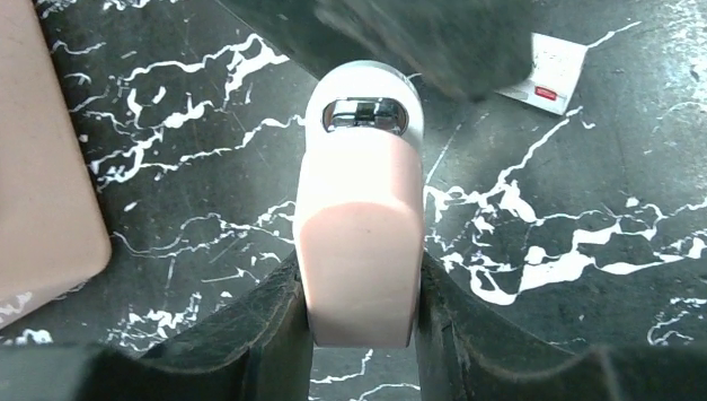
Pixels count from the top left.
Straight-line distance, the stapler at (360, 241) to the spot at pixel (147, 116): twenty-four centimetres.
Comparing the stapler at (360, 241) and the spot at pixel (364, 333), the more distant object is the spot at pixel (364, 333).
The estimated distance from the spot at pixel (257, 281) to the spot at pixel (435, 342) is eighteen centimetres.
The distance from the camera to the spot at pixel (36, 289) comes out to twenty-six centimetres.
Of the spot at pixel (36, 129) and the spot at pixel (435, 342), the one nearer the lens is the spot at pixel (435, 342).
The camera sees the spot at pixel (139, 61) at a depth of thirty centimetres.
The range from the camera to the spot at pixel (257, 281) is twenty-six centimetres.
